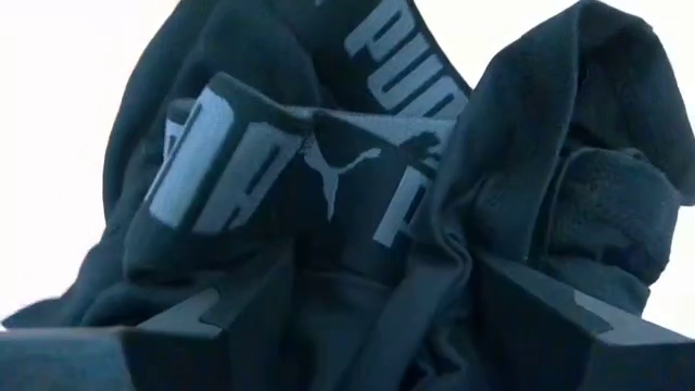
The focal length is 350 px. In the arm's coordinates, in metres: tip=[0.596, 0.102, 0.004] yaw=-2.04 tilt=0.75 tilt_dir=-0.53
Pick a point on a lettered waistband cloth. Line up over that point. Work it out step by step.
Lettered waistband cloth: pixel (325, 163)
Where the gripper would land: (383, 259)
Offset right in the picture: about -0.019 m
Offset up in the picture: about 0.020 m
Picture right, in the arm's axes = (cos(yaw), sin(yaw)) = (cos(-2.04), sin(-2.04)) = (-0.452, -0.892)
Picture up, in the arm's axes = (-sin(yaw), cos(yaw)) = (0.892, -0.452)
Move = offset right * picture right + offset up * picture up = -0.019 * (-0.452, -0.892) + 0.020 * (0.892, -0.452) = (0.026, 0.008) m
Goal = tip + move = (0.596, 0.102) + (0.026, 0.008) = (0.622, 0.110) m
Length of the move = sqrt(0.026^2 + 0.008^2) = 0.027 m
Lined up before moving (within 0.02 m)? 0.027 >= 0.02, so no
